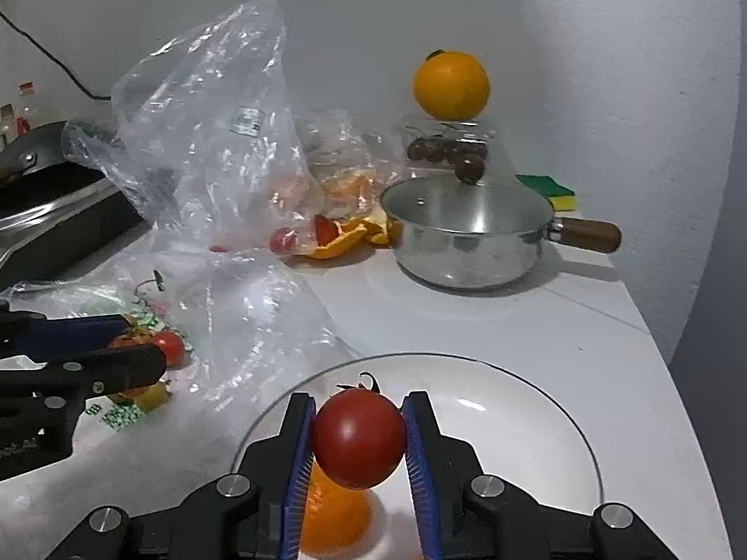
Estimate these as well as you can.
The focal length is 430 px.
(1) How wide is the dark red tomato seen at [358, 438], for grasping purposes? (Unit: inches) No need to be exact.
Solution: 1 in.
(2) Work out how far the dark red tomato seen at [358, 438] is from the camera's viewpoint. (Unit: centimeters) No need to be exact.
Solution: 10 cm.
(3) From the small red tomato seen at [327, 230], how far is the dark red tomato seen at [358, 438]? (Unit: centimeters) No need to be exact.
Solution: 35 cm.
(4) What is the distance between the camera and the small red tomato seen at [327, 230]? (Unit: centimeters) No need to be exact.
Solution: 43 cm.
